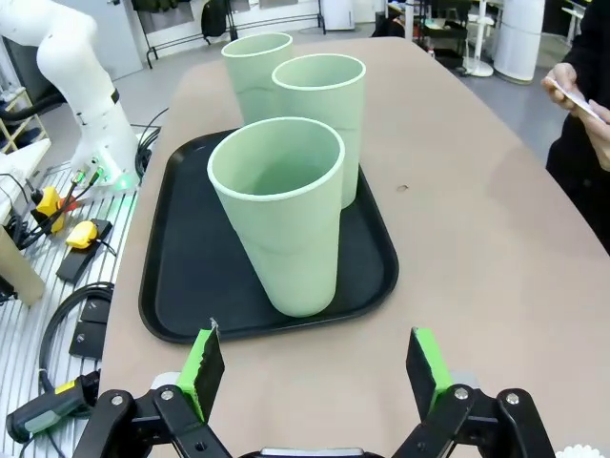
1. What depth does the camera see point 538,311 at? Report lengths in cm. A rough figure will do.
About 29 centimetres from the camera.
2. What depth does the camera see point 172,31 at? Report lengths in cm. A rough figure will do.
About 325 centimetres from the camera.
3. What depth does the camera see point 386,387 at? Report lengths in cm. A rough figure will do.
About 26 centimetres from the camera.
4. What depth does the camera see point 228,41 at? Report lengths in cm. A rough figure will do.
About 353 centimetres from the camera.
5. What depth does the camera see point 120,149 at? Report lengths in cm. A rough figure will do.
About 68 centimetres from the camera.
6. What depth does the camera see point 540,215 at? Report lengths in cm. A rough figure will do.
About 37 centimetres from the camera.
